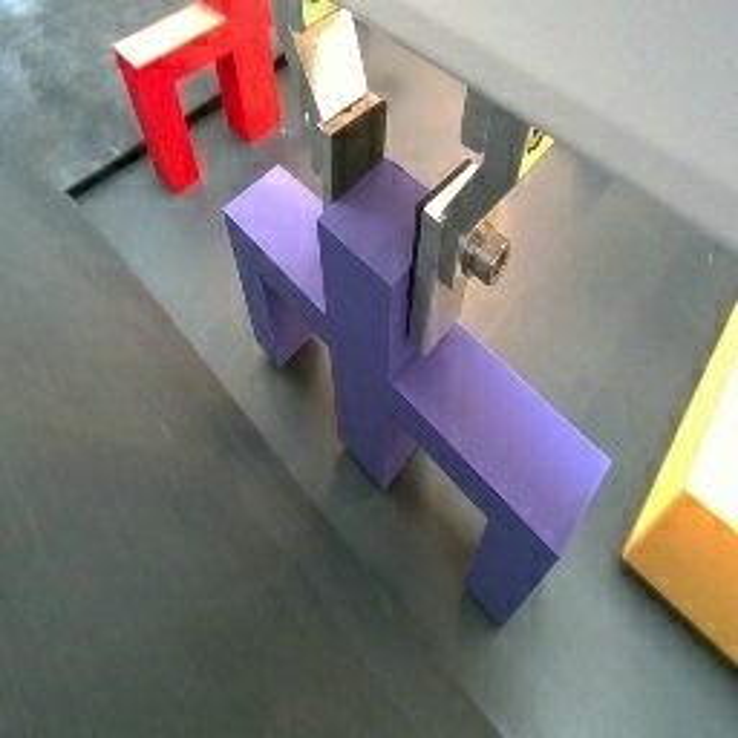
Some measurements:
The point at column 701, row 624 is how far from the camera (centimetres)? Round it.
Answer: 17 cm
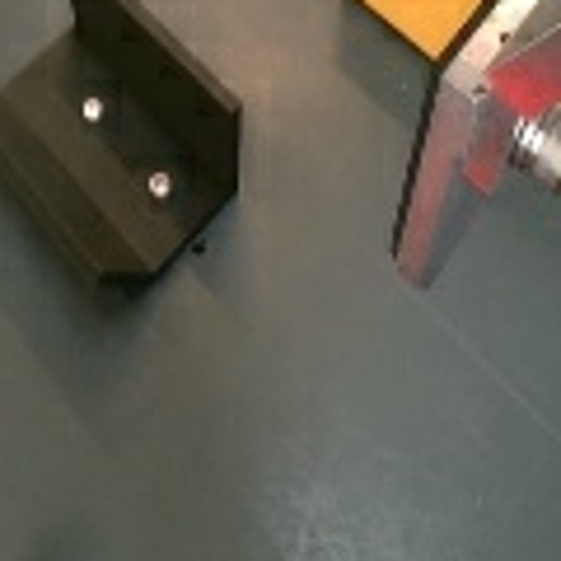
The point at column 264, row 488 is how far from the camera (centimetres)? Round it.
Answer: 30 cm
